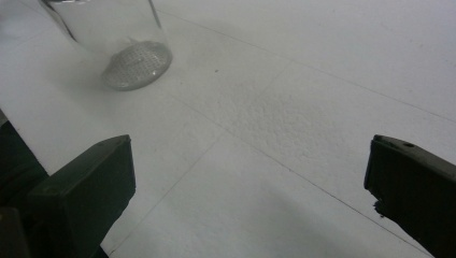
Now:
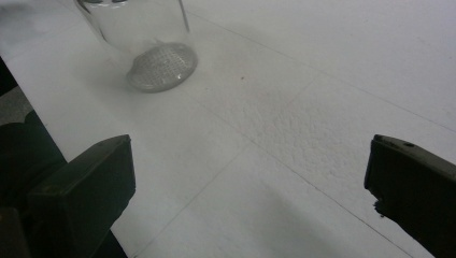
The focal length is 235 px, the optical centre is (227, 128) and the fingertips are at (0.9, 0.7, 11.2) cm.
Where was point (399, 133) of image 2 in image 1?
[367, 113]
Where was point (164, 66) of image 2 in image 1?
[138, 64]
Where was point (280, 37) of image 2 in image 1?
[252, 30]
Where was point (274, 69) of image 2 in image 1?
[247, 60]
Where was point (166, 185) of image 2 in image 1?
[142, 179]
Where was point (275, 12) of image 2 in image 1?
[247, 7]
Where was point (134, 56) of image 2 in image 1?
[109, 56]
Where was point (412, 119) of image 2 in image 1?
[378, 99]
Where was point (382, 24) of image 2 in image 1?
[348, 13]
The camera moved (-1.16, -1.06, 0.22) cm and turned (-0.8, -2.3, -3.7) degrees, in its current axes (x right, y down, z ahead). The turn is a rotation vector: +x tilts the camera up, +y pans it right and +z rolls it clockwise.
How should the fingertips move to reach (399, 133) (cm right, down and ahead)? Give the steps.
Same point in image 1: (367, 113)
Lens distortion: small
Without the rotation = (367, 113) rotated by (0.8, 2.3, 3.7) degrees = (381, 119)
Shift in x = 381 − 399 = -18 px
Pixels from centre = 381 − 227 = 154 px
Depth = (focal length × move right − pixels from centre × move ahead) ÷ shift = (235 × (-1.16) − 154 × 0.22) ÷ (-18) = (-272.6 − 33.88) ÷ (-18) = -306.48 ÷ (-18) = 17.0 cm
Right of the camera ≈ 12.6 cm
Down from the camera ≈ 0.4 cm
From the fingertips = (right, down, depth) − fingertips = (12.6, 0.4, 17.0) − (0.9, 0.7, 11.2) = (11.7, -0.3, 5.8) cm
If I closed now, would that point be between the fingertips? no
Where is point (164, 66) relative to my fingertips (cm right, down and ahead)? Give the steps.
Same point in image 1: (138, 64)
Lens distortion: small
Without the rotation = (138, 64) rotated by (0.8, 2.3, 3.7) degrees = (153, 56)
Shift in x = 153 − 164 = -11 px
Pixels from centre = 153 − 227 = -74 px
Depth = (focal length × move right − pixels from centre × move ahead) ÷ shift = (235 × (-1.16) − (-74) × 0.22) ÷ (-11) = (-272.6 − (-16.28)) ÷ (-11) = -256.32 ÷ (-11) = 23.3 cm
Right of the camera ≈ -6.4 cm
Down from the camera ≈ -6.3 cm
From the fingertips = (right, down, depth) − fingertips = (-6.4, -6.3, 23.3) − (0.9, 0.7, 11.2) = (-7.3, -7.0, 12.1) cm
If I closed now, would that point be between the fingertips? no
